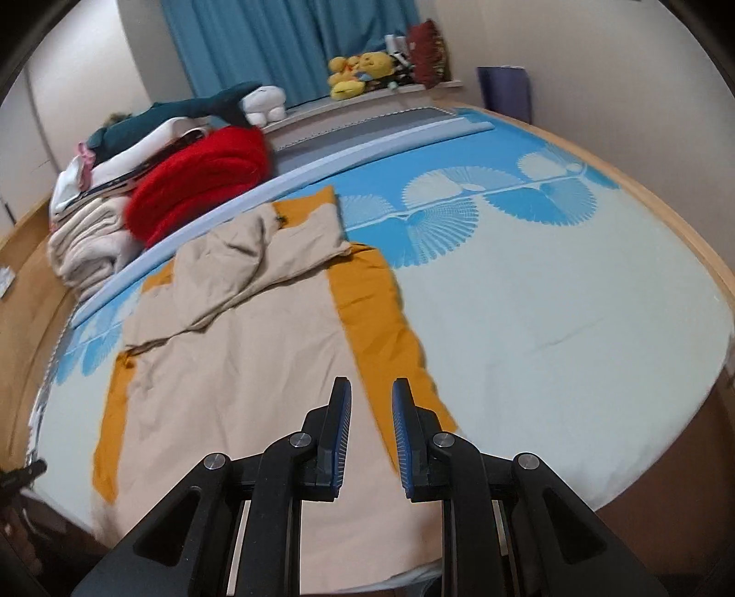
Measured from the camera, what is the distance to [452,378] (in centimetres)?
27.6

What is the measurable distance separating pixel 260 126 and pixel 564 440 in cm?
146.4

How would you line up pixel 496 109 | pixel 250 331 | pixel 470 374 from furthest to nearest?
pixel 496 109, pixel 250 331, pixel 470 374

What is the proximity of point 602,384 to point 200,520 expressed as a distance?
0.334m

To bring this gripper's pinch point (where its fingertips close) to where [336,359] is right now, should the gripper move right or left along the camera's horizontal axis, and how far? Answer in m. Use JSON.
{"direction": "left", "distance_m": 0.038}

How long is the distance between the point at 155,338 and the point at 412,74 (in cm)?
151.6

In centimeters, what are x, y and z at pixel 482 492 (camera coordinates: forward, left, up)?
(5.6, -2.8, -4.5)

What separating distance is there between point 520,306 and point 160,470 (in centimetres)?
52.0

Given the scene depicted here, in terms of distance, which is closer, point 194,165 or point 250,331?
point 250,331

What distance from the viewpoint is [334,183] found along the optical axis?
67.7cm

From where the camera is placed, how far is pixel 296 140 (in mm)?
1129

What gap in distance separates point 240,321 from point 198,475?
0.378m

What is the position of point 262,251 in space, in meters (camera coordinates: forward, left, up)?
(0.480, 0.190, 0.109)

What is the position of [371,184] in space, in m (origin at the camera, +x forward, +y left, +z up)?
(0.620, -0.007, 0.298)

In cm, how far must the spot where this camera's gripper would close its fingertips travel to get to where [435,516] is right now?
15.9

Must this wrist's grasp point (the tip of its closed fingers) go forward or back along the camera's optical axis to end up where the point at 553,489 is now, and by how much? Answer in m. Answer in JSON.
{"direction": "back", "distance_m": 0.077}

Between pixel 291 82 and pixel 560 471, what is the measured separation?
2.129 metres

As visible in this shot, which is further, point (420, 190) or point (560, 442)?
point (420, 190)

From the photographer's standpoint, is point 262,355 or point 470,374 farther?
point 262,355

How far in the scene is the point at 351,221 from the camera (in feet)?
1.718

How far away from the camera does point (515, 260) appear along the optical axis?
0.357 m

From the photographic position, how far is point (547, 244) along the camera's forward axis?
36.0cm

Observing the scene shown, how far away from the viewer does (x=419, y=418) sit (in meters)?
0.091

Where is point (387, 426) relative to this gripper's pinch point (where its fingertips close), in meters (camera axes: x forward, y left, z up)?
(0.124, -0.017, -0.072)

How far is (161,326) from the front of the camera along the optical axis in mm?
456

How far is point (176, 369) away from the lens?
37.4 cm

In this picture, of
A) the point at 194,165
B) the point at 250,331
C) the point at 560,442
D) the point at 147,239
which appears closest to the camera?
the point at 560,442
